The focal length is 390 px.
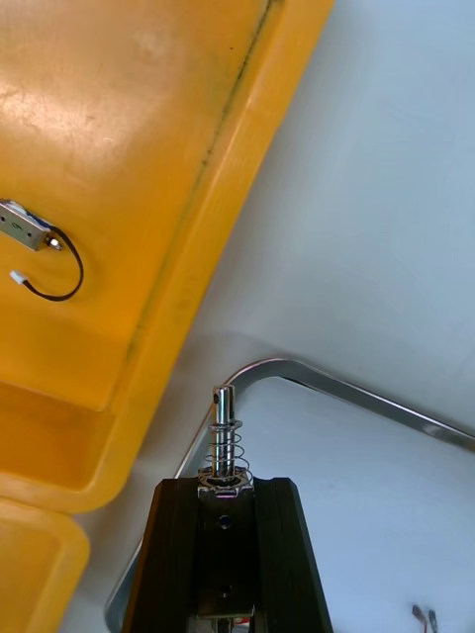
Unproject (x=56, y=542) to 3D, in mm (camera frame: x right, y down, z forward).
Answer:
(-92, 126, 206)

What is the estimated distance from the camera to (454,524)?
1.035 ft

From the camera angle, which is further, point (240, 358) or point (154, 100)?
point (240, 358)

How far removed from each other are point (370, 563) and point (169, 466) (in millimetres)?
193

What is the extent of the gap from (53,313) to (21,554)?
134mm

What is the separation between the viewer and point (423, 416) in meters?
0.26

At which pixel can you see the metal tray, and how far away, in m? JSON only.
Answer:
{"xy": [326, 380], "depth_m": 0.235}

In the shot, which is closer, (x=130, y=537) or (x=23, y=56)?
(x=23, y=56)

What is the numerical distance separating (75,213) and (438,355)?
25.8 cm

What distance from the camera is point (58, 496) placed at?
0.20 meters

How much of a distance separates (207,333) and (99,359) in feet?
0.23

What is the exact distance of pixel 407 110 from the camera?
0.22m

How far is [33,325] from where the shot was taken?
237mm

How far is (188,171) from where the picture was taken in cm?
22.0

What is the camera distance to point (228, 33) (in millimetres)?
202

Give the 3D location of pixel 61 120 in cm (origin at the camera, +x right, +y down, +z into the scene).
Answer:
(-8.9, -10.0, 20.6)

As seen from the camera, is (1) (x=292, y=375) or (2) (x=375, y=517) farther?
(2) (x=375, y=517)

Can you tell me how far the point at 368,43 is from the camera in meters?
0.21
